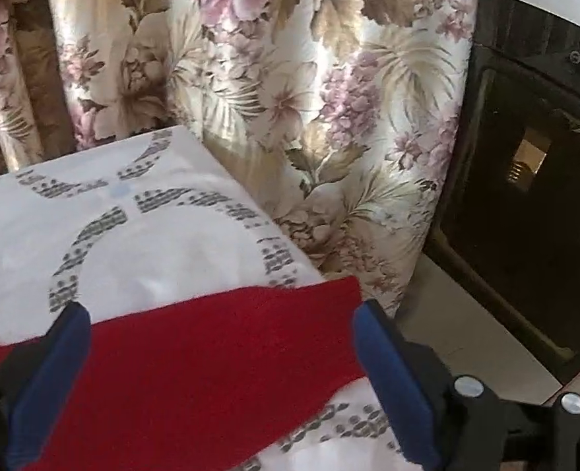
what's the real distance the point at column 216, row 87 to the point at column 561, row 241 About 48.5cm.
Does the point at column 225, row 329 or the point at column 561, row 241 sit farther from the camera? The point at column 561, row 241.
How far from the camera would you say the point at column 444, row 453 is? About 6.9cm.
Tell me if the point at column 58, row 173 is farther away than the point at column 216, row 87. No.
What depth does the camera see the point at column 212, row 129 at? About 42.3cm.
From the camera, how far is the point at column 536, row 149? About 46.4cm.
